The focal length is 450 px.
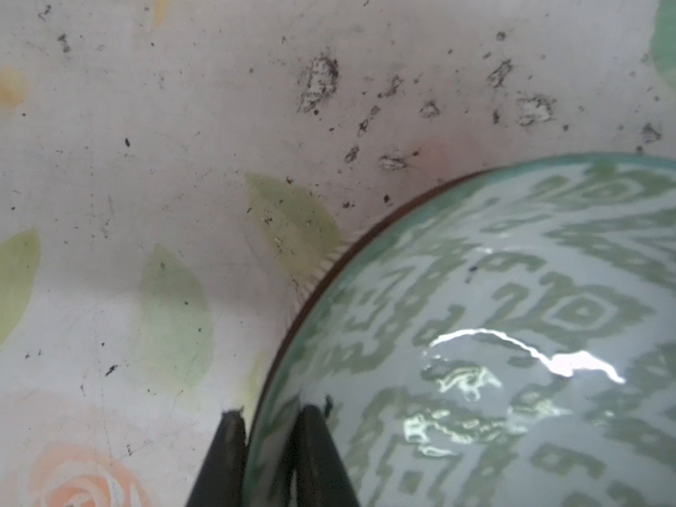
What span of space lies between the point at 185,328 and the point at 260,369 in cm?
2.9

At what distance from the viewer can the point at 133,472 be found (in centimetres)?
16.4

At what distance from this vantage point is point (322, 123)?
5.68 inches

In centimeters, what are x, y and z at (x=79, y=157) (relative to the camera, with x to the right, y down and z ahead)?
(-8.6, -2.9, 13.7)

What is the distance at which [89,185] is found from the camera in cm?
14.0

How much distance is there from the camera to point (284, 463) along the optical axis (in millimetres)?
87

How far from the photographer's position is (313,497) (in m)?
0.078

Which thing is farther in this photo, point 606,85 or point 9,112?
point 606,85

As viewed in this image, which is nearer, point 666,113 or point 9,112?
point 9,112

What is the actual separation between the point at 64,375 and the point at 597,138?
193 millimetres

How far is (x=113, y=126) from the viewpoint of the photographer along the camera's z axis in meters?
0.136

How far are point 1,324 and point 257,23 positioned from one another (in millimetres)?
130

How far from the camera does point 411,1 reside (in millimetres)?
139

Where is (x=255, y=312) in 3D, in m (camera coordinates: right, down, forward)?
(-0.029, 0.018, 0.156)

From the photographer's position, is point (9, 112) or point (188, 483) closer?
point (9, 112)

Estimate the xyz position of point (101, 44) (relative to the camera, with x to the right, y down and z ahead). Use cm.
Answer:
(-7.7, -6.3, 13.0)

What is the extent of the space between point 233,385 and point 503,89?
0.128 meters

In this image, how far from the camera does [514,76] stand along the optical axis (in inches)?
5.84

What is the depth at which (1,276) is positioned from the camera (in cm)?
14.3

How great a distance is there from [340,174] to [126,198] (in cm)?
7.1

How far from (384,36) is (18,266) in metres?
0.142
